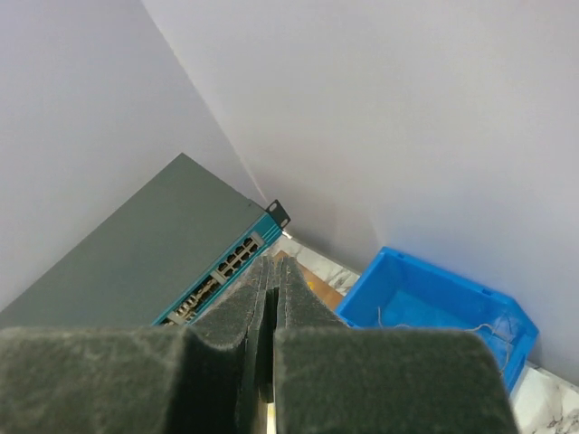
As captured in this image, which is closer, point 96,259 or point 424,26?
point 424,26

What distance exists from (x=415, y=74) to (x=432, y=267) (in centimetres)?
31.6

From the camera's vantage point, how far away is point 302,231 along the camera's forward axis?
0.82m

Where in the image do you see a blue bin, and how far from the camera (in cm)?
[470, 298], 51.5 cm

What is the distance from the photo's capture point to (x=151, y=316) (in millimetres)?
402

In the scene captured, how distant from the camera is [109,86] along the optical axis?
57.1 cm

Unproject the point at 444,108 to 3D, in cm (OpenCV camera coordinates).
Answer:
(14.5, -10.5, 33.4)

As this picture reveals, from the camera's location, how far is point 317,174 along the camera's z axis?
59.5 centimetres

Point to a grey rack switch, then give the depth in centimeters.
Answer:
(163,244), 48.2 centimeters

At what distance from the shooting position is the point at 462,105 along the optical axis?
31.9 cm

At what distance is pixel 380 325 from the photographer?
0.59 metres

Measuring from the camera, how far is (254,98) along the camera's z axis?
556mm

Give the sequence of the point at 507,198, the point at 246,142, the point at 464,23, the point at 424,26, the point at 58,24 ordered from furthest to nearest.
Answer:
the point at 246,142
the point at 58,24
the point at 507,198
the point at 424,26
the point at 464,23

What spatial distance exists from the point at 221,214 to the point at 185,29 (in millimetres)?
306

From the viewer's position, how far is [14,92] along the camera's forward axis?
1.628 ft

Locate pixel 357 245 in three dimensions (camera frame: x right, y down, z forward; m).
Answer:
(0.126, 0.051, 0.683)

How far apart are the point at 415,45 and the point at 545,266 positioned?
0.918ft

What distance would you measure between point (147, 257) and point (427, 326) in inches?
18.97
